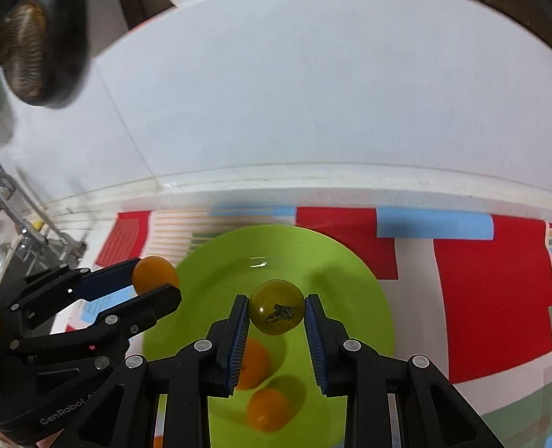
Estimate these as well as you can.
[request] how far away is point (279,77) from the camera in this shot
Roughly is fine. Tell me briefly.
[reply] 167 mm from the camera.
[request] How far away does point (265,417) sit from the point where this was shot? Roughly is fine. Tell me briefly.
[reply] About 112 mm from the camera.
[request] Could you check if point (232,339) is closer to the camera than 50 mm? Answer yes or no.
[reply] no
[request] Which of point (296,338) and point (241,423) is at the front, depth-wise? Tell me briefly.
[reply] point (241,423)
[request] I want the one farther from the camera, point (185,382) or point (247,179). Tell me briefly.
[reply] Point (247,179) is the more distant one.
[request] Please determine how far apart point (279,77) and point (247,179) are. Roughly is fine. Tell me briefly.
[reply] Best guess: 121 mm.
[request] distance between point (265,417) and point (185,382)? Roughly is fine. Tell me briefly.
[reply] Straight line: 100 mm.
